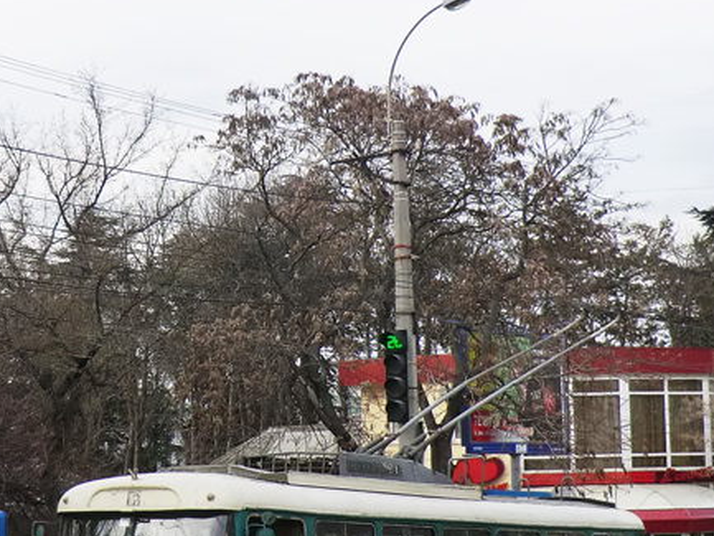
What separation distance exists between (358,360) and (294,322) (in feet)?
7.75

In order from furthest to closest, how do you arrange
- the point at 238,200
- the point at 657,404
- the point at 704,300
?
the point at 704,300, the point at 657,404, the point at 238,200

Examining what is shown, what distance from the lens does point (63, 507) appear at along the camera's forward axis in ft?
55.5

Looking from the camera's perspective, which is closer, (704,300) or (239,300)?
(239,300)

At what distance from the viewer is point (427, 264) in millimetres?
37022

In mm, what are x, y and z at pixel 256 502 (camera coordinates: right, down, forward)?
(-970, 2257, 16197)

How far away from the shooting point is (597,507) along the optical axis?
2291 cm

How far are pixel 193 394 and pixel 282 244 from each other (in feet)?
15.5

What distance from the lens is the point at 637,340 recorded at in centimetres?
3990

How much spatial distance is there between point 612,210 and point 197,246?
35.1ft

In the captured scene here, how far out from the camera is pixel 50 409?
36062mm

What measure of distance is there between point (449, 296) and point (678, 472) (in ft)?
75.3

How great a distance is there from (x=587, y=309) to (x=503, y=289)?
182 cm

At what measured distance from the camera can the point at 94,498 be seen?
16.7m

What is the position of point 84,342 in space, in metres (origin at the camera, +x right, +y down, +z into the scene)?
(-6.26, 1.71, 38.42)

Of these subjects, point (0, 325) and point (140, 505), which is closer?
point (140, 505)

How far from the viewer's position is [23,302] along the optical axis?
4024 centimetres

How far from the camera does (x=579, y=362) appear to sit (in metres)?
41.1

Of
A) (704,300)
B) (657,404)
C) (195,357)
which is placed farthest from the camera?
(704,300)

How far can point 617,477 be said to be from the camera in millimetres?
54867

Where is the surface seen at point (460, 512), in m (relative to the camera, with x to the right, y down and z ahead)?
(1.17, 2.78, 19.35)

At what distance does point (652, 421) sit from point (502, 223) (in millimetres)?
21446

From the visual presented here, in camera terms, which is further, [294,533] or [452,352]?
[452,352]
